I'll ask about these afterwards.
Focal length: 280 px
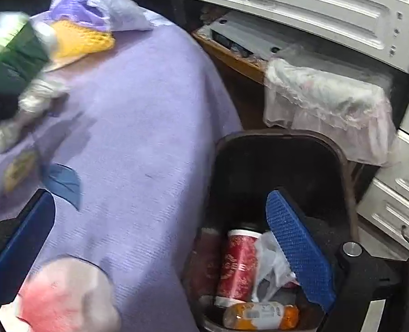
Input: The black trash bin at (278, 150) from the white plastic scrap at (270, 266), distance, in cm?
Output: 24.0cm
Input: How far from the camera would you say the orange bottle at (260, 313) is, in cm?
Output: 45.2cm
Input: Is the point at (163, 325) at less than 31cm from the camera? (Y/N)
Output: Y
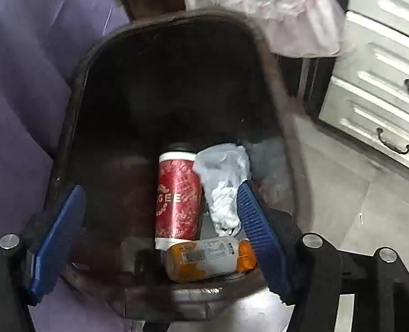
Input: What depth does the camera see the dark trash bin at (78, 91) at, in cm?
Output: 26.3cm
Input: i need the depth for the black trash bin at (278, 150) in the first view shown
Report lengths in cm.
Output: 44.9cm
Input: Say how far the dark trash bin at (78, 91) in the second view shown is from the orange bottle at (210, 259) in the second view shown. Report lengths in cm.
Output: 28.4cm
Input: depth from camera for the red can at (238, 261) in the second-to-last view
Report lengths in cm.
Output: 53.6cm
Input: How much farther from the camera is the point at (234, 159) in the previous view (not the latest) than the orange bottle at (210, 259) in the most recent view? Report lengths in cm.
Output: 6.6cm
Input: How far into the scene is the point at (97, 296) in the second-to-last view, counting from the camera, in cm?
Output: 14.0cm
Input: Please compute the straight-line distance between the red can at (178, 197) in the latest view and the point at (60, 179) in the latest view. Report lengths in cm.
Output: 25.0cm
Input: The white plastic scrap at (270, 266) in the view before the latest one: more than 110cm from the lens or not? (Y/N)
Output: N
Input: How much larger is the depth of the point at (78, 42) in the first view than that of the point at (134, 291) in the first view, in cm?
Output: 12.5cm
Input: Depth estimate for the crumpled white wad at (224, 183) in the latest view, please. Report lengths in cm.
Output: 45.6cm
